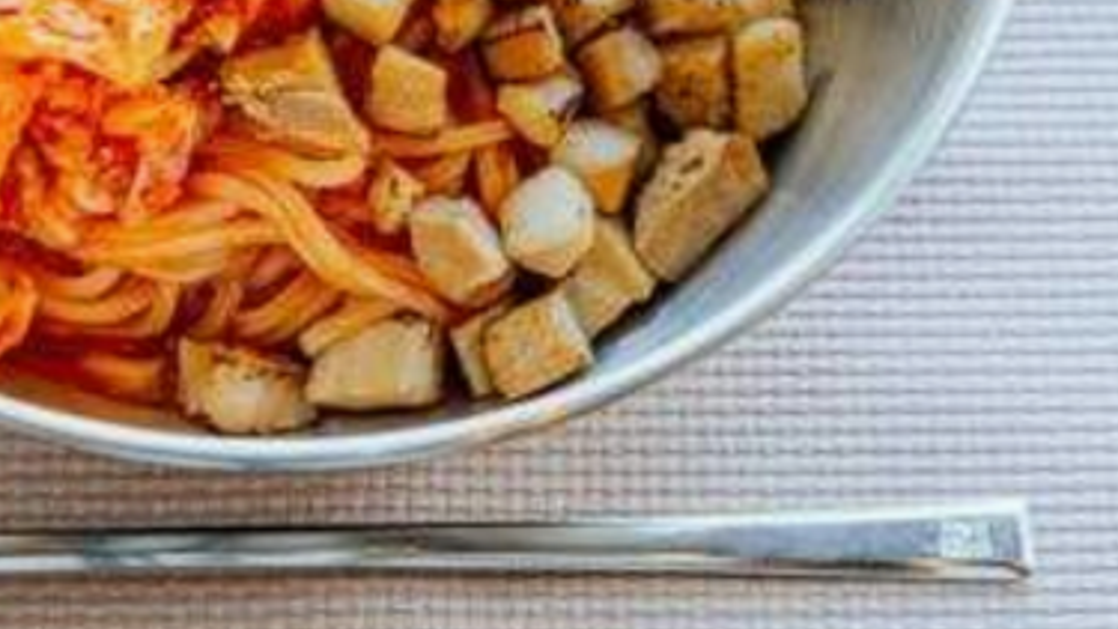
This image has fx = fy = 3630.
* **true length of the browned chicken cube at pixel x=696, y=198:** 0.019 m
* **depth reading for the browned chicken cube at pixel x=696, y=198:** 0.431 m
